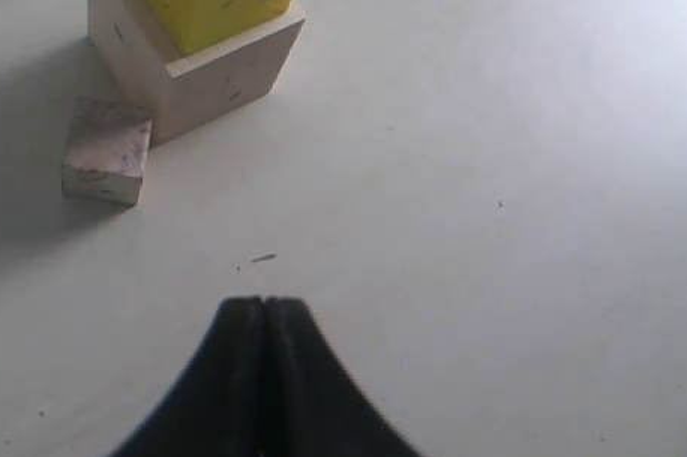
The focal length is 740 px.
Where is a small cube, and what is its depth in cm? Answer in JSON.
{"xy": [107, 146], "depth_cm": 36.0}
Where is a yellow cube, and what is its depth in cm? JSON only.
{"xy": [207, 2], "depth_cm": 31.0}
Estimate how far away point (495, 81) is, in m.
0.48
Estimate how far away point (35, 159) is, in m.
0.39
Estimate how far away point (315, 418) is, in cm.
8.1
